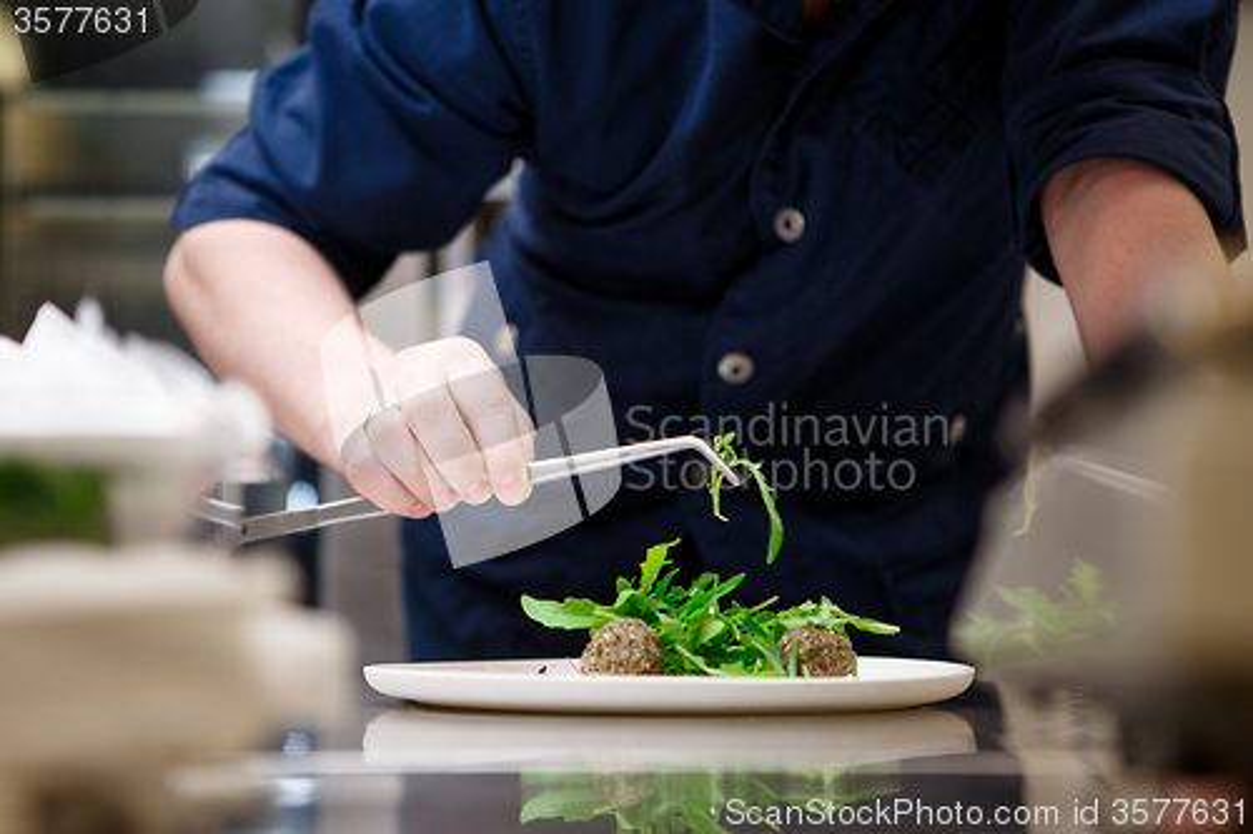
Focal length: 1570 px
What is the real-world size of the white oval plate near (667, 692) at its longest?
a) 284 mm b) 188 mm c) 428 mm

a) 284 mm

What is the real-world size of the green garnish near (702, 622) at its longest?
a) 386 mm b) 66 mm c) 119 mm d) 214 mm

d) 214 mm

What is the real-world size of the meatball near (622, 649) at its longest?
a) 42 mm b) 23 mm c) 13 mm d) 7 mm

a) 42 mm

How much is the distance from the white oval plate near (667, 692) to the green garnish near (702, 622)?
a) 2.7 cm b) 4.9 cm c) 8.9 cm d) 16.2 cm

d) 16.2 cm

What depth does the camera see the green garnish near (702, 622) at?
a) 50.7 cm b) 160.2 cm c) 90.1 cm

c) 90.1 cm

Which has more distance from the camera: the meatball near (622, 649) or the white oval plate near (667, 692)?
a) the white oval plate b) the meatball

b) the meatball

